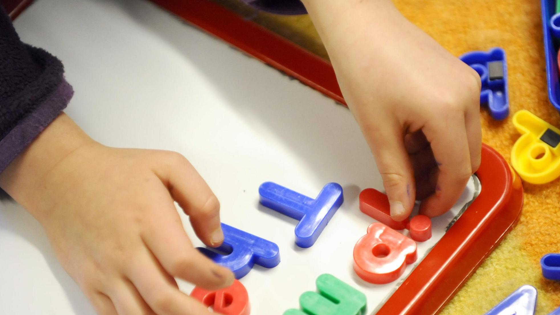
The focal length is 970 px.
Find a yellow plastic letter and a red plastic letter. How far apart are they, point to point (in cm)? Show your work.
Yellow plastic letter: pixel (540, 149), depth: about 41.7 cm
Red plastic letter: pixel (382, 254), depth: about 38.8 cm
Difference across the image: about 8.1 cm
Depth difference = 41.7 - 38.8 = 2.9 cm
Total distance = sqrt(difference across the image^2 + depth difference^2) = sqrt(8.1^2 + 2.9^2) = 8.6 cm
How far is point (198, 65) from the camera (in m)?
0.463
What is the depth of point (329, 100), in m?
0.437
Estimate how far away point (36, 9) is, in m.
0.499
